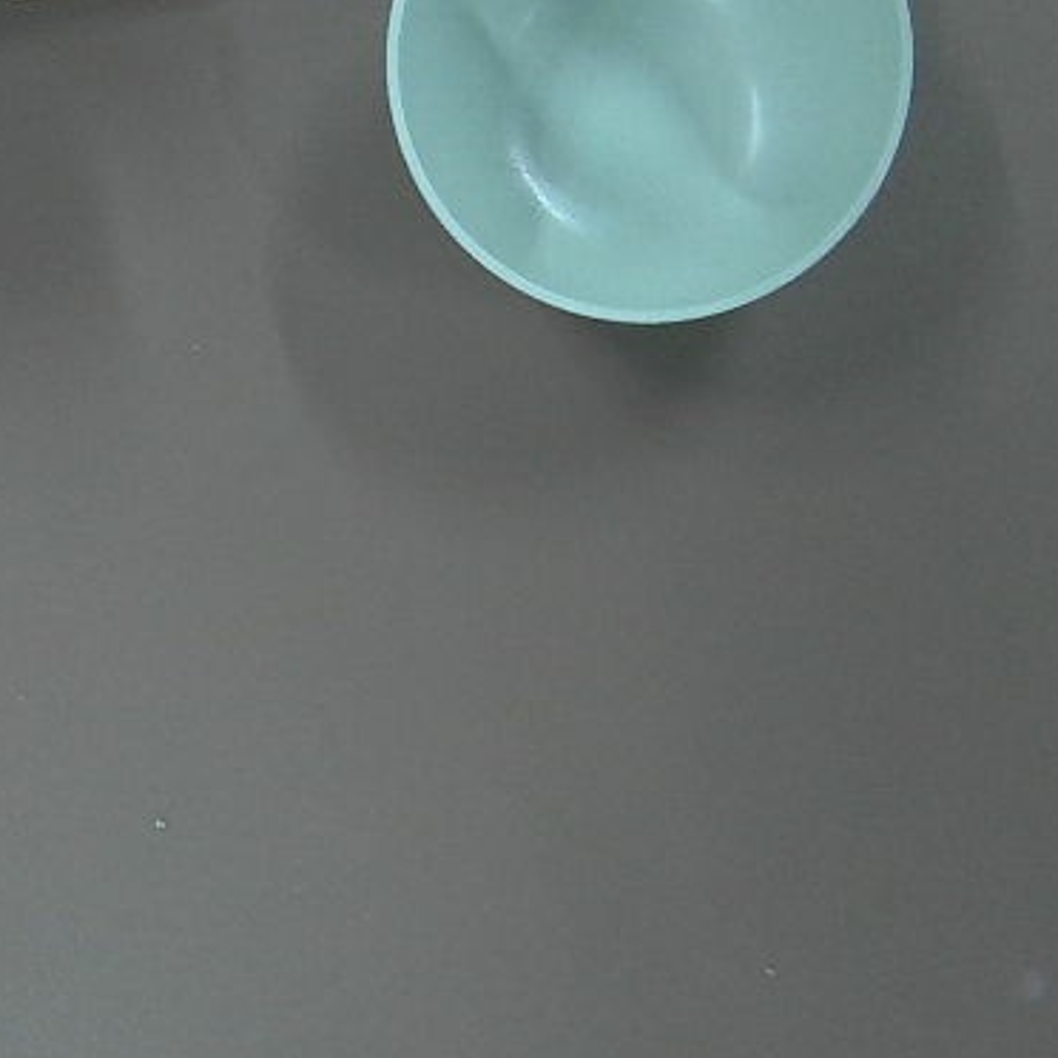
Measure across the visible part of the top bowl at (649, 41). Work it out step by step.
Actual size ≈ 13.5 cm
Edges: (388, 66), (911, 66)
Apparent size = 911 - 388 = 523 px
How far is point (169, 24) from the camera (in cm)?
39.8
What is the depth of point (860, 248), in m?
0.395
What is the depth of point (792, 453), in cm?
39.5
